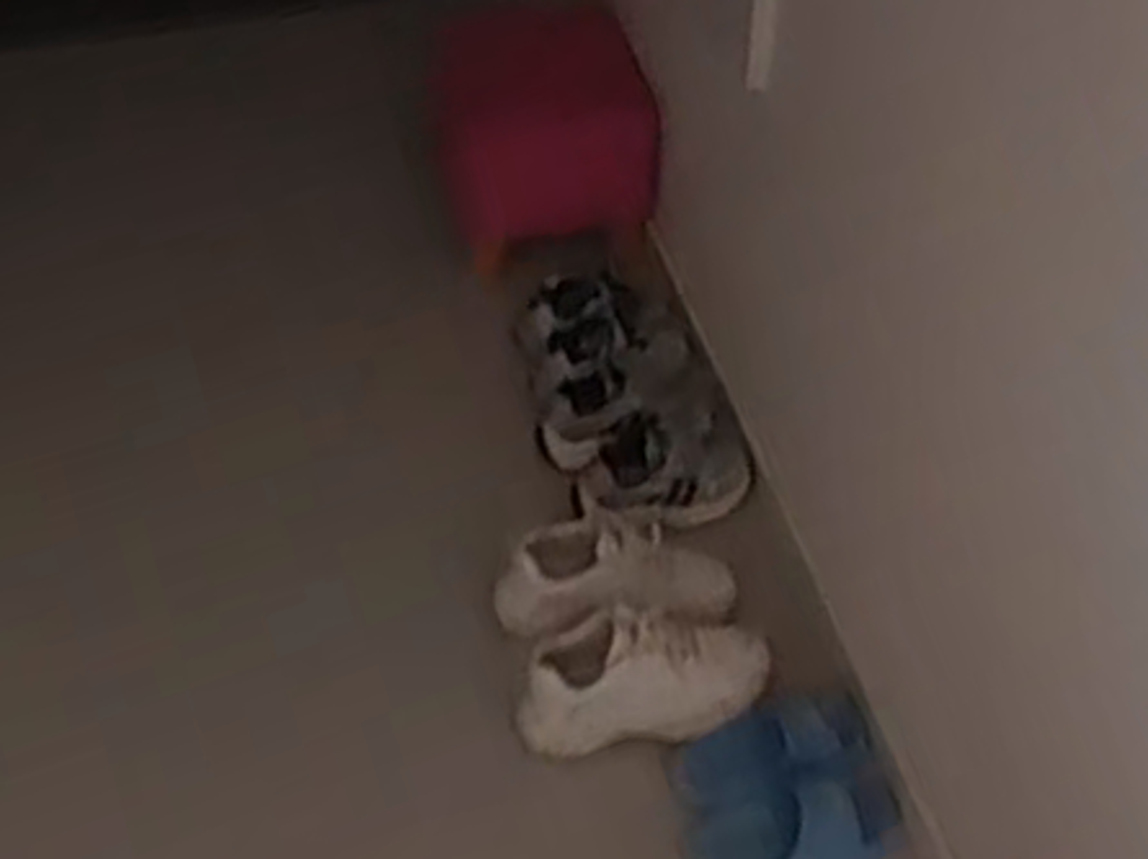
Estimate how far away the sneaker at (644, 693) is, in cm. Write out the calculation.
Edge pixels: (519, 695), (771, 658)
Real size across the view ≈ 23.0 cm
Size in pixels = √((771 − 519)² + (695 − 658)²) = 255 px
Focal length ≈ 1580 px
Distance = focal length × real size ÷ size in pixels = 1580 × 23.0 ÷ 255 = 142.5 cm
